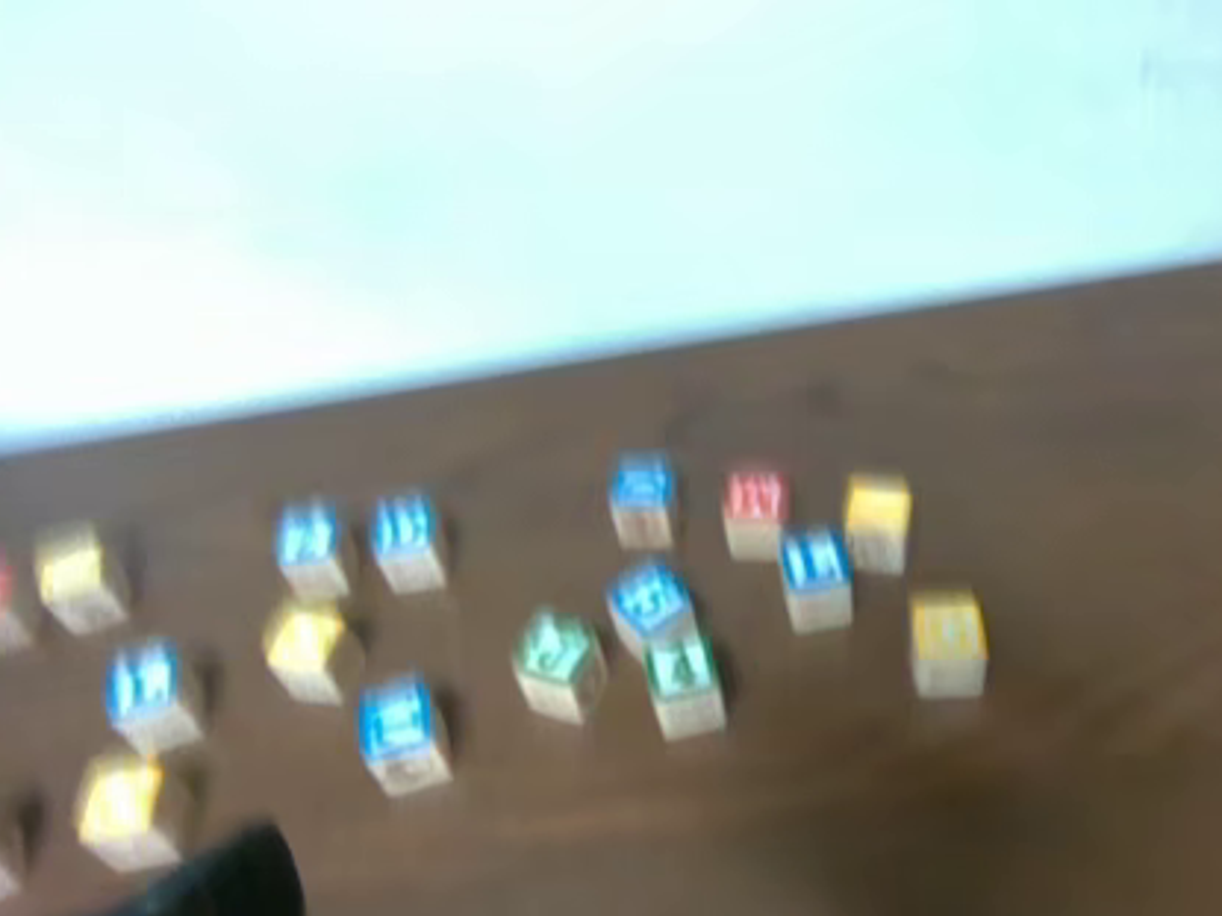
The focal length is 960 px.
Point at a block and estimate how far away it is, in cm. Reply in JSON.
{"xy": [401, 734], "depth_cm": 41.1}
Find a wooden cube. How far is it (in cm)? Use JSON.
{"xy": [881, 490], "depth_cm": 49.1}
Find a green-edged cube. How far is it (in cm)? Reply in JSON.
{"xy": [684, 678], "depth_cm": 42.1}
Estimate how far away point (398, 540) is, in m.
0.49
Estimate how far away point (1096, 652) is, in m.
0.45
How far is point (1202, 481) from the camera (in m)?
0.52
